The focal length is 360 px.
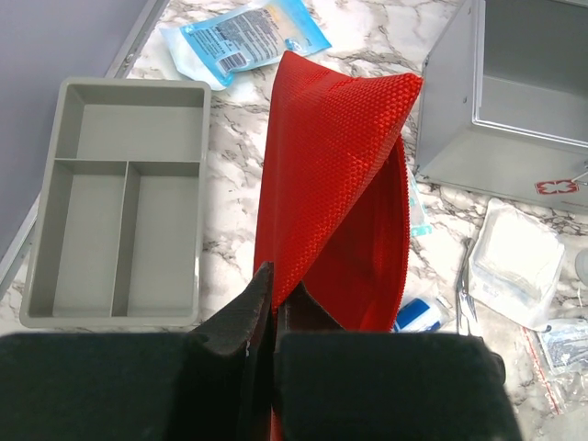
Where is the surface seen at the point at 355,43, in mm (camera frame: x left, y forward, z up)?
(-69, 429, 217)

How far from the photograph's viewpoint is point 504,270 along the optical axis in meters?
0.356

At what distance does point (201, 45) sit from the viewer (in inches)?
15.18

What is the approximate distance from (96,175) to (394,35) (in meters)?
0.377

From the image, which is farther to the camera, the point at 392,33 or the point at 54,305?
the point at 392,33

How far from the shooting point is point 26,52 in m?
0.317

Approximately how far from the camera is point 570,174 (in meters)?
0.318

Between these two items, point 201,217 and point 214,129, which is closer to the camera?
point 201,217

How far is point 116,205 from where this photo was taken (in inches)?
13.88

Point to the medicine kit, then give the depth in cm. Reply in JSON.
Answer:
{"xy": [457, 119], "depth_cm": 30.2}

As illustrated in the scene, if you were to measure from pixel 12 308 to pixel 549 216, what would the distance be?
54.9 centimetres

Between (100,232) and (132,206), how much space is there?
41 millimetres

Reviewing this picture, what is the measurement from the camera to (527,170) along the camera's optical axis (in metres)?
0.326

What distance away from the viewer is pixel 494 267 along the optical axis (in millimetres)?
358

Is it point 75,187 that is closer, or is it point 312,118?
point 312,118

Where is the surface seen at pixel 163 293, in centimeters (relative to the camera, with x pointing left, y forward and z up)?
(12.4, 33.5, -6.4)

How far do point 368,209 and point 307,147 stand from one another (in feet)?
0.158

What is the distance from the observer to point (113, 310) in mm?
303
